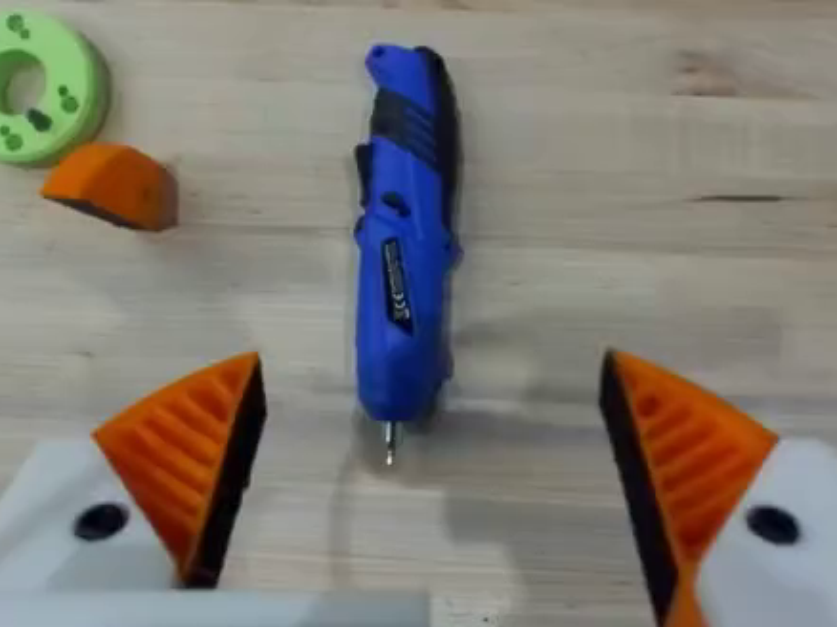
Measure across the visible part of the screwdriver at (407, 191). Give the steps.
Physical size ≈ 19.8 cm
Edge pixels: (407, 48), (407, 421)
Size in pixels = 421 - 48 = 373 px
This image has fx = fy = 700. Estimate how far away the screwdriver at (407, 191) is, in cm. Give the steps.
Distance = focal length · physical size / size in pixels = 700 · 19.8 / 373 = 37.2 cm
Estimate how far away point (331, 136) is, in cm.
40.8
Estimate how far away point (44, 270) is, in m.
0.413
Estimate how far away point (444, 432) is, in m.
0.401
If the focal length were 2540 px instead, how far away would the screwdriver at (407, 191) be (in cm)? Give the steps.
Distance = focal length · physical size / size in pixels = 2540 · 19.8 / 373 = 134.8 cm
